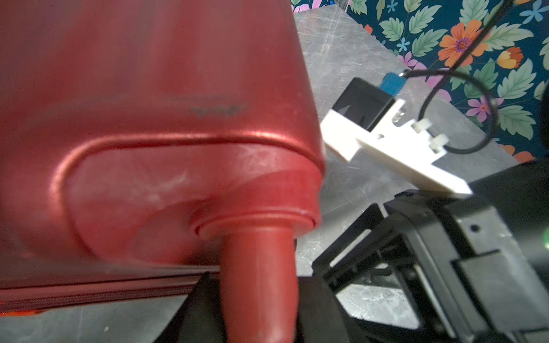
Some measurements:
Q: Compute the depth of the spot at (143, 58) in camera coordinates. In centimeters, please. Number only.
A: 6.2
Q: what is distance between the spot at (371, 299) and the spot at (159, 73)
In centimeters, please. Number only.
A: 32.8
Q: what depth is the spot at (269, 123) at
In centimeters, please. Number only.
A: 5.9
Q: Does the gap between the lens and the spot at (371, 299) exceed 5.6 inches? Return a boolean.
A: True
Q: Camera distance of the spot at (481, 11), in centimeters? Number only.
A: 39.5
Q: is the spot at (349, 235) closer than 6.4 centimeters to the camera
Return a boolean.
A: False
